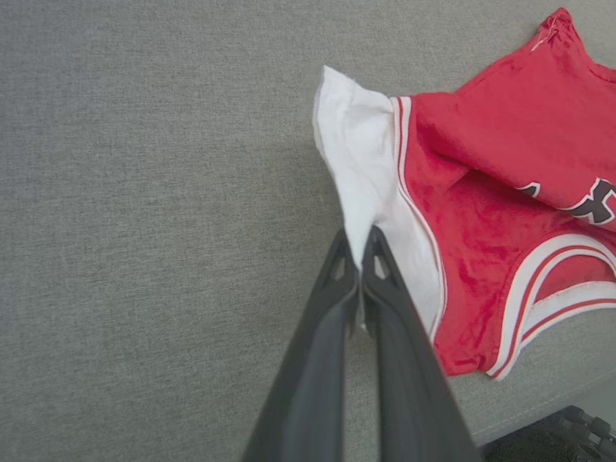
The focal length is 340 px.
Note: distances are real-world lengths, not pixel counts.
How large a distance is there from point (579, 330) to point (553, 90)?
0.211 metres

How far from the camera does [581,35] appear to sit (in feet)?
1.091

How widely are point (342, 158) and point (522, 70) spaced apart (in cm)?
27.0

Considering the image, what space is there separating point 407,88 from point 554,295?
0.632ft

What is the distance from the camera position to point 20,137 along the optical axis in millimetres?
194

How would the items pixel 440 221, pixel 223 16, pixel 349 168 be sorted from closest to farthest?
1. pixel 349 168
2. pixel 440 221
3. pixel 223 16

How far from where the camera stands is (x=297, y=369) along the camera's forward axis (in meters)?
0.064

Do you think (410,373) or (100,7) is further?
(100,7)

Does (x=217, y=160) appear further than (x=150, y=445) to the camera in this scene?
Yes

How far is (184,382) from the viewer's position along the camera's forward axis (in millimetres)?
184

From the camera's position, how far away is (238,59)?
23.2 cm

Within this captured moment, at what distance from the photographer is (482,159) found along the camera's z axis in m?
0.201

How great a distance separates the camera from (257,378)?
7.52 inches

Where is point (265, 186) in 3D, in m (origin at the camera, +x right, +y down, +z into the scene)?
(-0.026, -0.028, 0.212)

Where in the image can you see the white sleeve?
(353, 135)

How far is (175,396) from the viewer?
0.183m

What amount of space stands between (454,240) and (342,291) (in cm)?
16.8

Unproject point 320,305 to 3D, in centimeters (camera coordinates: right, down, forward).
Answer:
(0.3, 1.6, 7.6)
